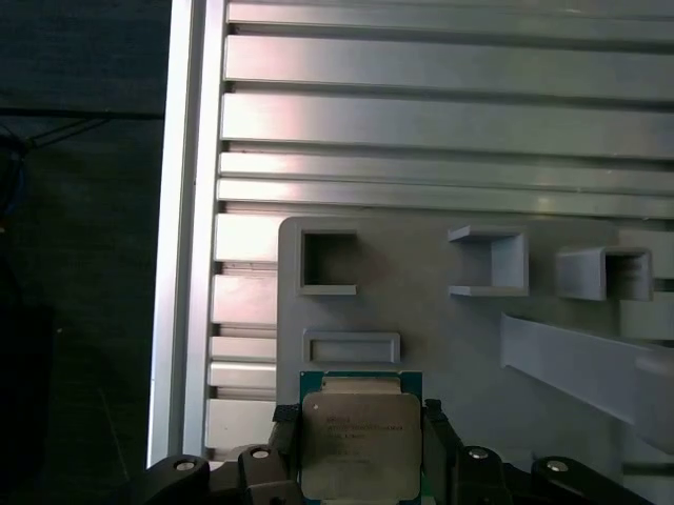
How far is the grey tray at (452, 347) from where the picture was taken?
26.2 cm

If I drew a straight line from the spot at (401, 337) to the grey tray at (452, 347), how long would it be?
3.3 cm

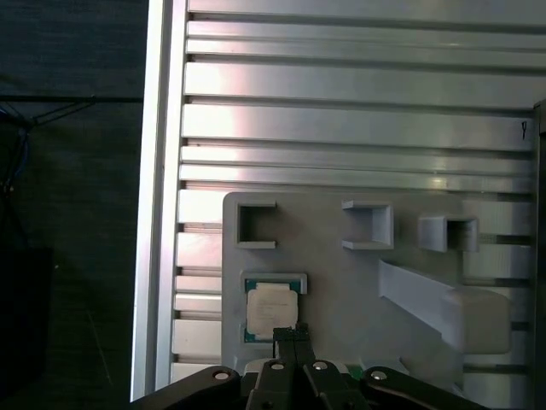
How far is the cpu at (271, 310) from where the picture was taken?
28.8 cm

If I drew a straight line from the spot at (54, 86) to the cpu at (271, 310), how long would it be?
130.1 cm

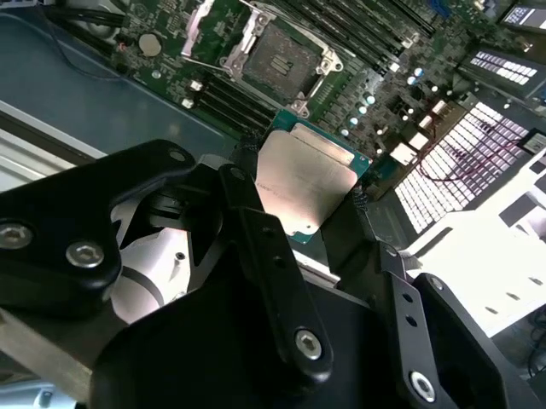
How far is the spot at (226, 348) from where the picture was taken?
6.3 cm

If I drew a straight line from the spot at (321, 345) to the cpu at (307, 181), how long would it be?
8.7 cm

